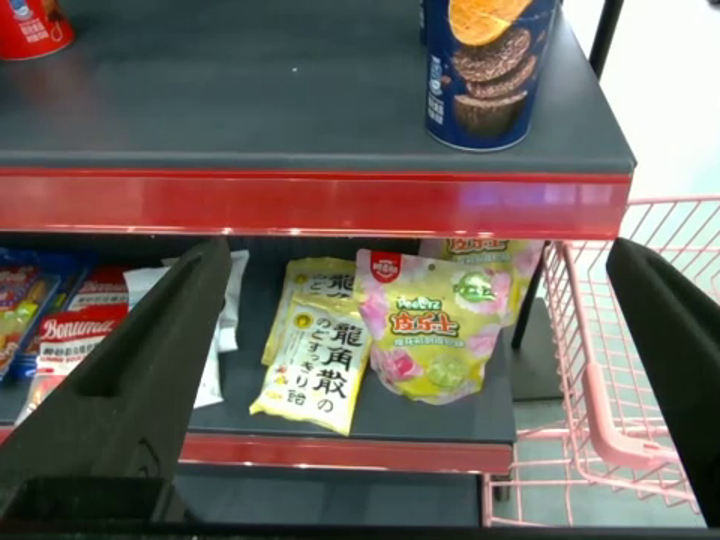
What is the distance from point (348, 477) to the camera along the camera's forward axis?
93.6cm

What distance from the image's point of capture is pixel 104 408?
7.9 centimetres

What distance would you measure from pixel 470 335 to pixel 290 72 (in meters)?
0.33

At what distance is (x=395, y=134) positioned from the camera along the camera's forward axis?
307 mm

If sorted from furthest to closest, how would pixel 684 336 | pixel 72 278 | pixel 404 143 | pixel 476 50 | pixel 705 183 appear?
pixel 705 183 → pixel 72 278 → pixel 404 143 → pixel 476 50 → pixel 684 336

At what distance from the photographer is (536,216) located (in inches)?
11.53

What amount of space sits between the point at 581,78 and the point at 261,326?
526 mm

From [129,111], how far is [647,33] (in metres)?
2.93

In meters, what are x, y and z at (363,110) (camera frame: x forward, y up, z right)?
(0.331, 0.107, 0.002)

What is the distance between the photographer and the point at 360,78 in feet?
1.20

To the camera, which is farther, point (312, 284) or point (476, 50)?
point (312, 284)

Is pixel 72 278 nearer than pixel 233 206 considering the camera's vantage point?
No

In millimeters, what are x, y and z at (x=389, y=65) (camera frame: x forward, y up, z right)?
(379, 158, 22)

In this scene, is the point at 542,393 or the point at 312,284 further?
the point at 542,393

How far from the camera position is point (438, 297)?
1.748 feet

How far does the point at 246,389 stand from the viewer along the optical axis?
65.4 cm

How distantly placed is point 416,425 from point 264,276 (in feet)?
1.08

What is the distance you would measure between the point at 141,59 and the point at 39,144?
0.431ft

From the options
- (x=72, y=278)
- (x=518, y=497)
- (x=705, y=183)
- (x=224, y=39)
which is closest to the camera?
(x=224, y=39)

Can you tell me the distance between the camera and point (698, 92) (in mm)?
2179

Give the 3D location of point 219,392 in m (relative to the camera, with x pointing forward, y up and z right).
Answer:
(0.651, -0.160, -0.184)

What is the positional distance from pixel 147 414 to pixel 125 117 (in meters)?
0.31

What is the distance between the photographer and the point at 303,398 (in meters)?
0.62
